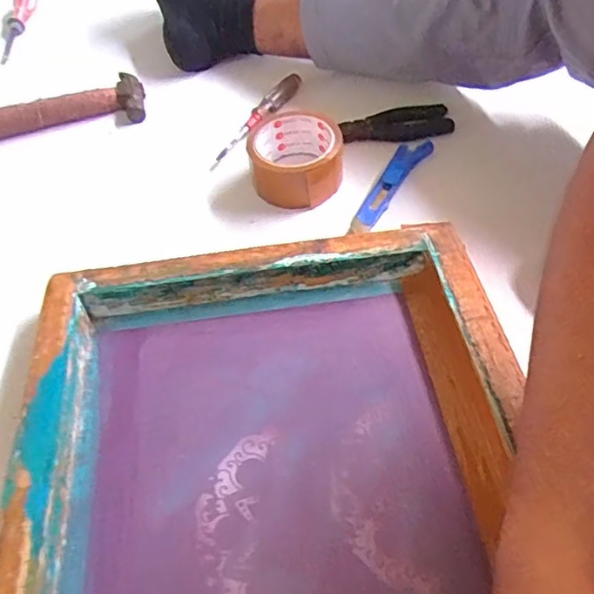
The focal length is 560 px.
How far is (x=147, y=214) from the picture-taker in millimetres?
789

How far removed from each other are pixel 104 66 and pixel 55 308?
0.49m

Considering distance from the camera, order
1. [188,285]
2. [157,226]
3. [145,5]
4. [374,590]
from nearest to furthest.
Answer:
[374,590] < [188,285] < [157,226] < [145,5]

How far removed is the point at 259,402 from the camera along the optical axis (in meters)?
0.44

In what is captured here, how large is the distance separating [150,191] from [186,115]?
0.12 meters

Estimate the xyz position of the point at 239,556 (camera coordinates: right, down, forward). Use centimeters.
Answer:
(-3.7, 17.0, 36.8)

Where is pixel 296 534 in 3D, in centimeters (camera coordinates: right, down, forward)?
(0.0, 15.8, 37.6)

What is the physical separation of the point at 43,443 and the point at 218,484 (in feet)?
0.41

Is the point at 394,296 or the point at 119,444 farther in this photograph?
the point at 394,296

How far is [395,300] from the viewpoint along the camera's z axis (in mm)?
492

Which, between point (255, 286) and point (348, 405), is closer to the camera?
point (348, 405)

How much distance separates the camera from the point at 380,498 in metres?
0.39

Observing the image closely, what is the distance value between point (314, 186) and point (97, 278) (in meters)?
0.22

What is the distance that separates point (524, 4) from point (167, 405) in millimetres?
463

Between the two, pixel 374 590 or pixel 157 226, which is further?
pixel 157 226

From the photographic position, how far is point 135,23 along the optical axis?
77.6 centimetres

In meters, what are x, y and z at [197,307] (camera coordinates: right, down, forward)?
(-0.088, 0.009, 0.496)

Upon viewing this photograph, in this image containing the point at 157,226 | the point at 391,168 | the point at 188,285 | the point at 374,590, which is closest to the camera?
the point at 374,590

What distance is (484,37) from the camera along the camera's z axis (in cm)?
55.5

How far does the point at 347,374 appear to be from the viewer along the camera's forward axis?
0.45m

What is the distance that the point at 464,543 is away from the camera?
0.36m

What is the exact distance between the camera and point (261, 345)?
18.57 inches

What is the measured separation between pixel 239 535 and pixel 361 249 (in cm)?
24.5
